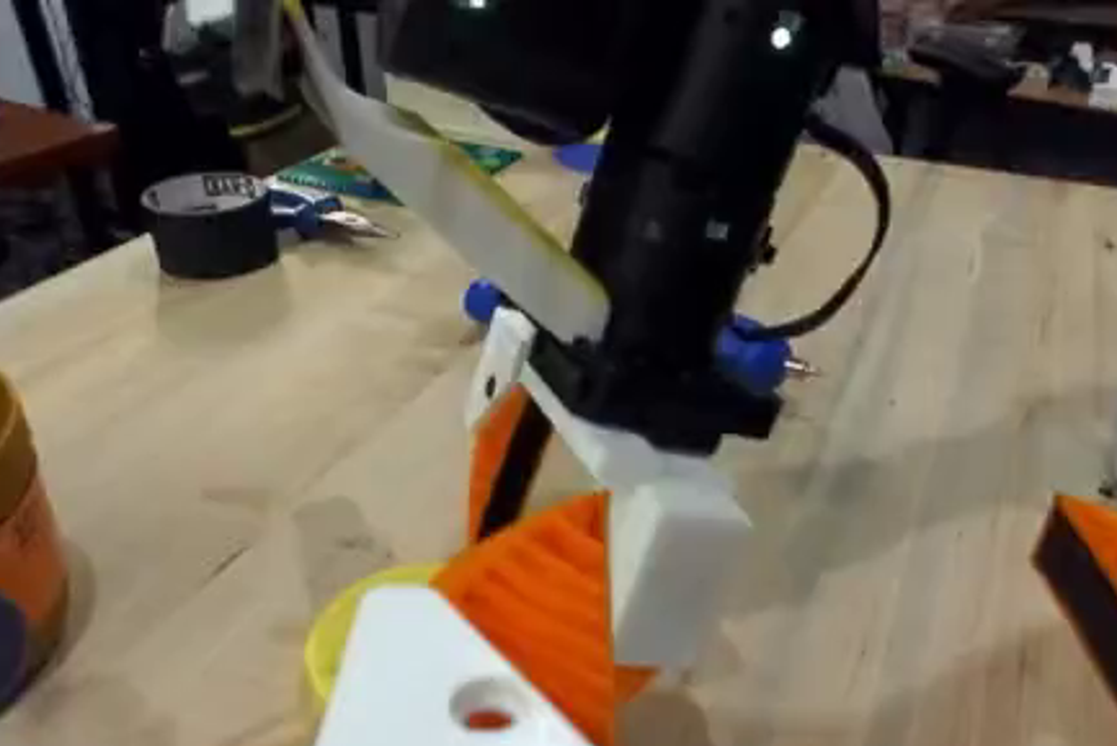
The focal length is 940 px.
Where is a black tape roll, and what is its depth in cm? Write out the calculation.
Position in the image: (210, 207)
Edges: (154, 236), (268, 213)
Span in pixels = √((268 − 154)² + (236 − 213)²) = 116 px
Actual span ≈ 7.8 cm
Depth = focal length × actual span ÷ span in pixels = 940 × 7.8 ÷ 116 = 63.2 cm
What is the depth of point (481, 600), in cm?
15.5
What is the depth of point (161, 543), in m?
0.438
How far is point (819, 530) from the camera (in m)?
0.452
